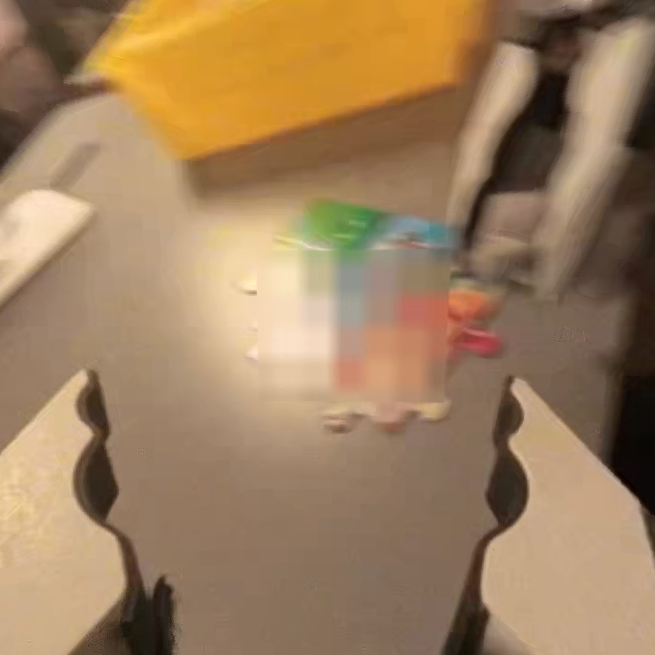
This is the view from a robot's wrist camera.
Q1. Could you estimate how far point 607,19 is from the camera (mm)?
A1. 227 millimeters.

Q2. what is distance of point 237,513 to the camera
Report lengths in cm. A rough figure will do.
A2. 25 centimeters.

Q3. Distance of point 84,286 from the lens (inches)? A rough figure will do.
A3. 18 inches.

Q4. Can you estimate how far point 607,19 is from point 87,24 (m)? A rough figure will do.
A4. 3.34 meters.

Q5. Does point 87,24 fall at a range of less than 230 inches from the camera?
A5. Yes.

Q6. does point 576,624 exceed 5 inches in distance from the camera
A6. No.

